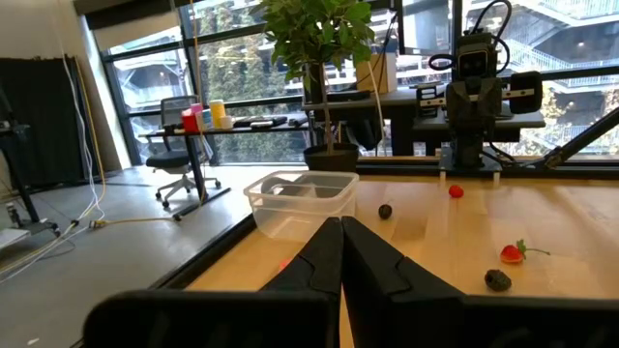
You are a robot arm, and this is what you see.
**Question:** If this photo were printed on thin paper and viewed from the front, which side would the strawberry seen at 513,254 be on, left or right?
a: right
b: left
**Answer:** a

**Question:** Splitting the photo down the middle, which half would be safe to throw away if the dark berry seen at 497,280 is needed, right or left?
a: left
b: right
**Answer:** a

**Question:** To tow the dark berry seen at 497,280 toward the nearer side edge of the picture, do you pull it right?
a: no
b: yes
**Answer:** b

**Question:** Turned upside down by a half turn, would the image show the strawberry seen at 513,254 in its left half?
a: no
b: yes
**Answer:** b

